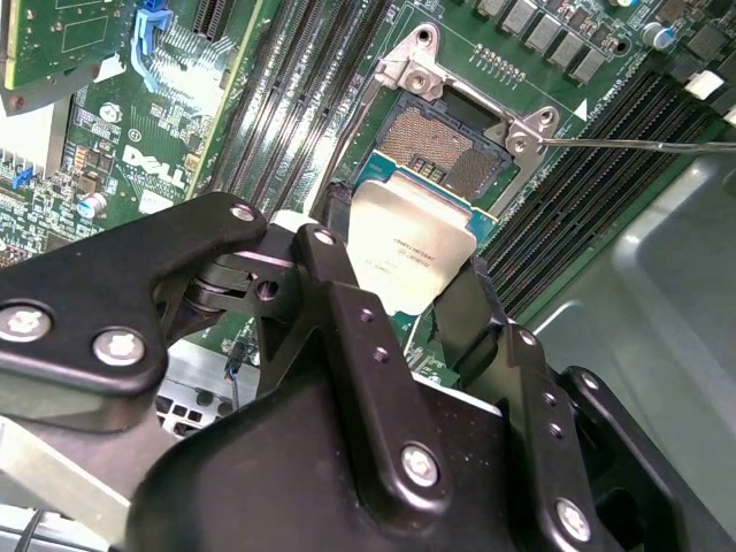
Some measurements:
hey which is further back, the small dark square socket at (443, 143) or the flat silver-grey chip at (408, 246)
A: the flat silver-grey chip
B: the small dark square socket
B: the small dark square socket
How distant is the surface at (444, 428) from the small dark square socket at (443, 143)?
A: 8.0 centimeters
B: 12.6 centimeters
B: 12.6 centimeters
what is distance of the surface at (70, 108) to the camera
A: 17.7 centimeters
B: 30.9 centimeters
A: 17.7 centimeters
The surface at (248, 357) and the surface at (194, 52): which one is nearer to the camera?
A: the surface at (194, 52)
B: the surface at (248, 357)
A: the surface at (194, 52)
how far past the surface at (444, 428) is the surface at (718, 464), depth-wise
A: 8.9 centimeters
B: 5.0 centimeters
B: 5.0 centimeters
